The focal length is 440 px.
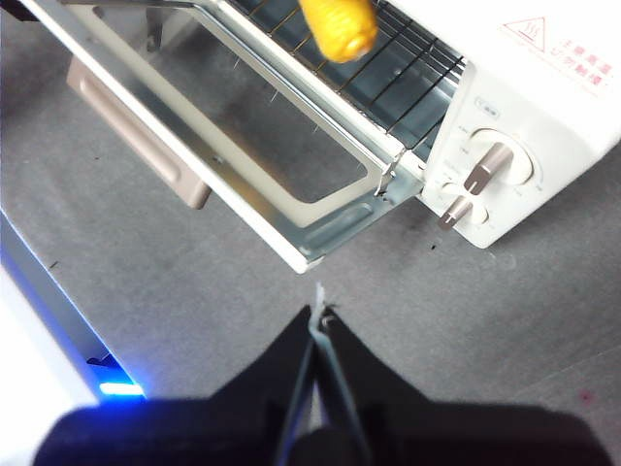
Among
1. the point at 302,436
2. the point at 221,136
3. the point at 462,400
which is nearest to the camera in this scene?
the point at 302,436

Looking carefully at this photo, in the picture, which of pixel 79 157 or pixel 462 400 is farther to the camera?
pixel 79 157

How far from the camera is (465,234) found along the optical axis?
12.98 inches

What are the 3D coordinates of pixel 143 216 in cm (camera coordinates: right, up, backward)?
(-15.5, 1.3, -38.8)

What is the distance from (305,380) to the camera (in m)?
0.097

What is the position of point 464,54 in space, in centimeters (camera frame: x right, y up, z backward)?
(6.3, 7.6, -18.9)

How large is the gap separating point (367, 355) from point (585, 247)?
33.4 centimetres

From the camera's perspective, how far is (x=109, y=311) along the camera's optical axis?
0.369 m

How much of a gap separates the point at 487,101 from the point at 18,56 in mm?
460

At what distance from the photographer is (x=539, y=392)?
1.098 feet

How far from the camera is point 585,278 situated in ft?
1.160

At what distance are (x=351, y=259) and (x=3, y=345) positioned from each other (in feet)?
0.989

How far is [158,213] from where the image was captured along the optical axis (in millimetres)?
388

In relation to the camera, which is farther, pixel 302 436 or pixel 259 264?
pixel 259 264

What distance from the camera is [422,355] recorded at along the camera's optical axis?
34.7cm

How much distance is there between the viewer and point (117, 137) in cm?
40.8

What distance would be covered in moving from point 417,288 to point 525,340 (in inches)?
3.56

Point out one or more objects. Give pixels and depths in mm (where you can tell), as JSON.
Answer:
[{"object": "wire rack", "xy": [388, 73]}, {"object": "corn", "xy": [337, 26], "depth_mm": 252}]
